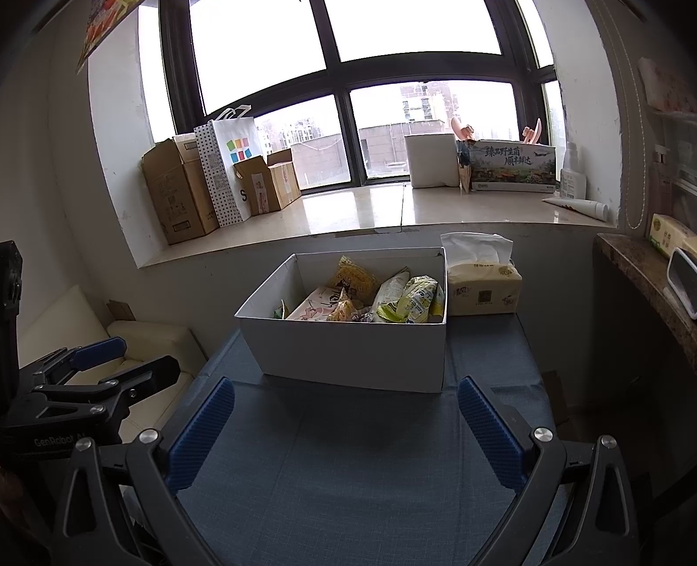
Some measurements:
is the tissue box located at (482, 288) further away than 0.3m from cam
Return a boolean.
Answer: true
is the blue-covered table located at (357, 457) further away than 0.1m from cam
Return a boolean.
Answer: true
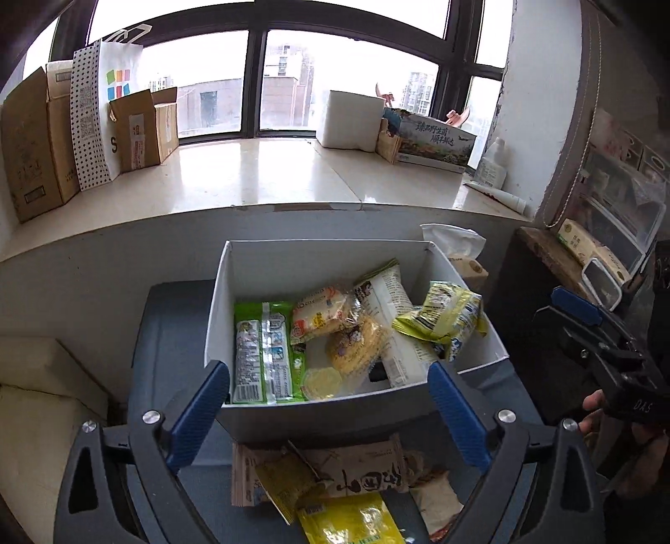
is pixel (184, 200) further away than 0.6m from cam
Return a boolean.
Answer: false
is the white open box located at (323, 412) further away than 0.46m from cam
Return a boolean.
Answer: false
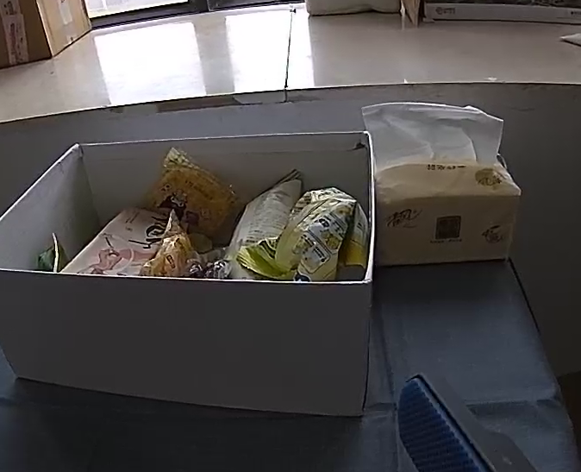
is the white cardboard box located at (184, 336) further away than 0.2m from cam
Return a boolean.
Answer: true
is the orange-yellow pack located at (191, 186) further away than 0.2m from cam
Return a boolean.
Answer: true
